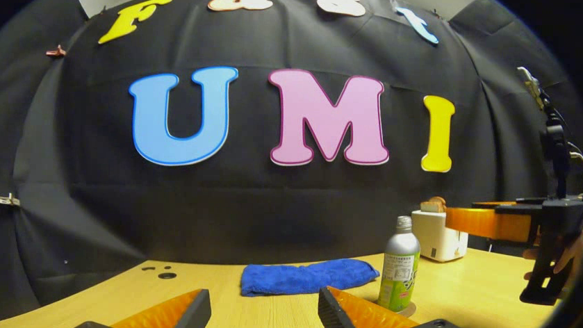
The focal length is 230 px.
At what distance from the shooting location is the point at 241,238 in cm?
60.7

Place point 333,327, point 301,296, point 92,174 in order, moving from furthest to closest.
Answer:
1. point 92,174
2. point 301,296
3. point 333,327

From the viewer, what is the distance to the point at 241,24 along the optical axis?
0.640 m

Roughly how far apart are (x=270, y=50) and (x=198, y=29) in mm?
291

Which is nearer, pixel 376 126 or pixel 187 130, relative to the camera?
pixel 187 130

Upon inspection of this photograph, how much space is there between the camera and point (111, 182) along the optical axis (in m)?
0.518

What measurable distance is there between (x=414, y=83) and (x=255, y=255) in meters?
0.888

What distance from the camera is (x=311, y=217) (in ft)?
2.083

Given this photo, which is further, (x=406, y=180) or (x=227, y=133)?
(x=406, y=180)

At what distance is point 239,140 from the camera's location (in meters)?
0.603

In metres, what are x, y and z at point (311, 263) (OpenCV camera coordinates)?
(0.071, 0.345, 0.627)

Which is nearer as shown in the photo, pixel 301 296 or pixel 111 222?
pixel 301 296

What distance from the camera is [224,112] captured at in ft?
1.949

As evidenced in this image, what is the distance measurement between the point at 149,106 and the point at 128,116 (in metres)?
0.084

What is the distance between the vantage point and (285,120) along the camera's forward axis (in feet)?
2.040

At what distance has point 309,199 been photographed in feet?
2.082

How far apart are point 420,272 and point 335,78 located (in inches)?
27.28

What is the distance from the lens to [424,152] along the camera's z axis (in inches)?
27.25

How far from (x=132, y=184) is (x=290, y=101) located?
54.8 centimetres

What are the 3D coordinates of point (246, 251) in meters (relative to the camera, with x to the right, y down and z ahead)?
(-0.132, 0.299, 0.611)

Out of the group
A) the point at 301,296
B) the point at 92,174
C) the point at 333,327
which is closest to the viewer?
the point at 333,327

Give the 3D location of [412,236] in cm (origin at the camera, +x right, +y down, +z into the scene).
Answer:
(20.6, 12.7, 31.4)

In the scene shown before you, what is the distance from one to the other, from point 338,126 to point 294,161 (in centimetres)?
17.5
